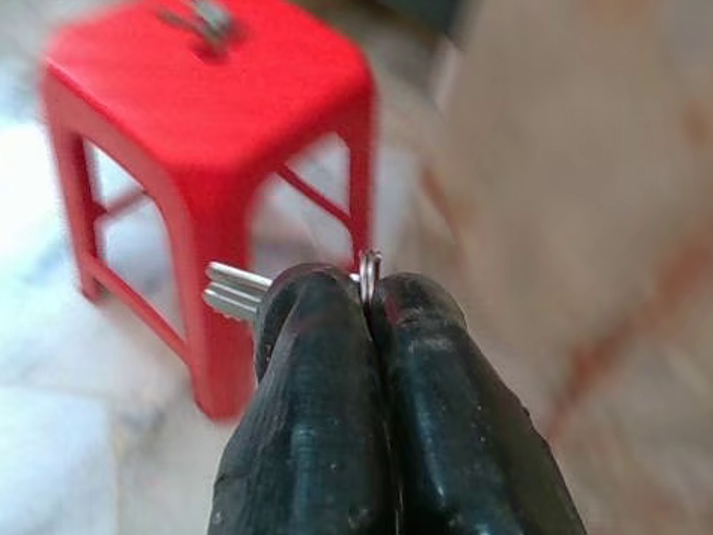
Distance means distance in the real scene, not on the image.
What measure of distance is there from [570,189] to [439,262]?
0.390 ft

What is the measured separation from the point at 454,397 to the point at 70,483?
867mm

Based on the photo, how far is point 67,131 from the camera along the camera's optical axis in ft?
2.136

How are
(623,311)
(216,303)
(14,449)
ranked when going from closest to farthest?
(216,303) < (623,311) < (14,449)

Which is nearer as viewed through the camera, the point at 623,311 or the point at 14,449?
the point at 623,311

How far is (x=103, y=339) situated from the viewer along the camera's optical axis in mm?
905

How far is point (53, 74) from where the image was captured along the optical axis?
59.6 cm

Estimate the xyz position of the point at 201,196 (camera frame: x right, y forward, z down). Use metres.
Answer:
(-0.144, 0.552, -0.066)

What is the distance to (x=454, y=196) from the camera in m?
0.354

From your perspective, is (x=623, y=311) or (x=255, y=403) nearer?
(x=255, y=403)

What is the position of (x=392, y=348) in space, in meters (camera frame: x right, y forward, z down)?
(0.004, 0.074, 0.010)

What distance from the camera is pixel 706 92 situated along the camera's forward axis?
0.743 feet

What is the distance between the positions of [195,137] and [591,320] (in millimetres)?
392

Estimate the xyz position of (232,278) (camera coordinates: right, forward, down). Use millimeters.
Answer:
(-25, 121, 2)

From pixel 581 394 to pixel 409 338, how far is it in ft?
1.087

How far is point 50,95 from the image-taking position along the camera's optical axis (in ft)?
2.046

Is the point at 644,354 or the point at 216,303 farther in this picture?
the point at 644,354

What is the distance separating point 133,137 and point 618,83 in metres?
0.450

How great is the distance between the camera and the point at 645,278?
292mm

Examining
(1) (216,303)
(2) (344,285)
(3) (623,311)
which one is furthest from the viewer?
(3) (623,311)

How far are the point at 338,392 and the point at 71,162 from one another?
71.4 centimetres

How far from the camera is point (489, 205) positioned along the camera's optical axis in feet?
1.112

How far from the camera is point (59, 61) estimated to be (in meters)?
0.609
